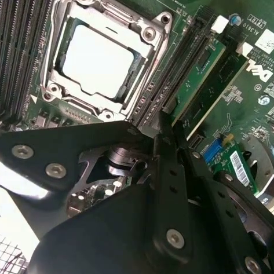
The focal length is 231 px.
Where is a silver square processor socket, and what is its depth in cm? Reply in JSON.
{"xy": [100, 54], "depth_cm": 15.8}
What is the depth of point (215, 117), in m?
0.184
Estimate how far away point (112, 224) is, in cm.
6.9
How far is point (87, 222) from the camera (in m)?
0.066
